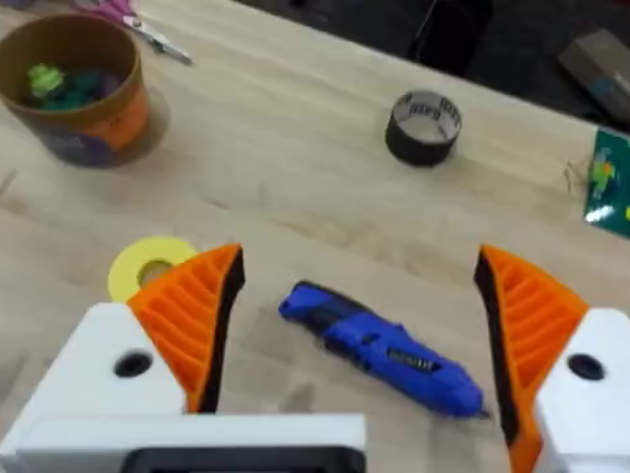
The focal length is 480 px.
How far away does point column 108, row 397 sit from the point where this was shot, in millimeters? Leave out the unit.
113
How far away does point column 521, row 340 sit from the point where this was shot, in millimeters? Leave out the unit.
133
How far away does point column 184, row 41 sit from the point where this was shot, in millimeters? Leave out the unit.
646
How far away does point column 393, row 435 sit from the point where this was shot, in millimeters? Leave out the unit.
439
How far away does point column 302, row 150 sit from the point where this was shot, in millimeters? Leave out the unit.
577
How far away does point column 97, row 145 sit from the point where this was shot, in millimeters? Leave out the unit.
508
